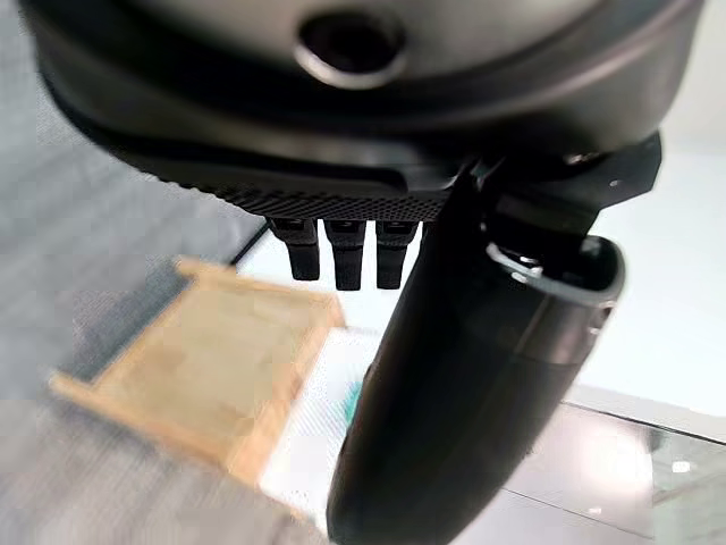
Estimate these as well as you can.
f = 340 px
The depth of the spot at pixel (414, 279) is 7.1 cm.
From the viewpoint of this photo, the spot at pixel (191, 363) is 68.4 cm away.
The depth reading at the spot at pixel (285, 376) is 62.3 cm.
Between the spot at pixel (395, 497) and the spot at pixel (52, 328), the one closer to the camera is the spot at pixel (395, 497).
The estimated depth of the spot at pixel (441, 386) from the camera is 6.8 cm.
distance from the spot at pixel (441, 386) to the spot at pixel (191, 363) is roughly 73.9 cm
